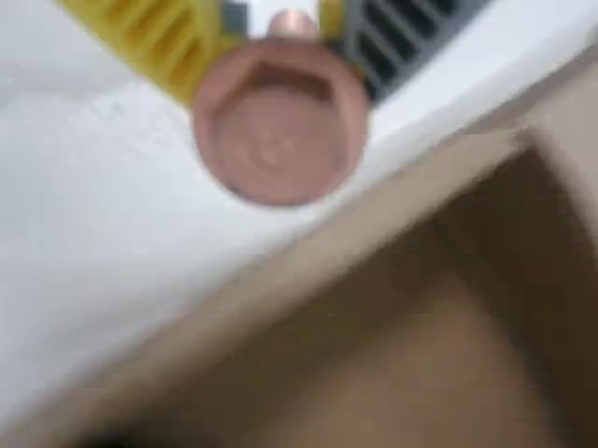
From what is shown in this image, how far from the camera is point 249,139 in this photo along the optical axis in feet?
0.245

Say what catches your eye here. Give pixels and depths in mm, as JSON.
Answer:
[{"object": "held bolt", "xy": [278, 131], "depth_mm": 73}]

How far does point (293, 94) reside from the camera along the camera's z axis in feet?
0.232

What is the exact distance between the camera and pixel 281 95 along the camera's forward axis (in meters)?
0.071

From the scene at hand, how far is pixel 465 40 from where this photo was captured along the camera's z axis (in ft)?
0.737
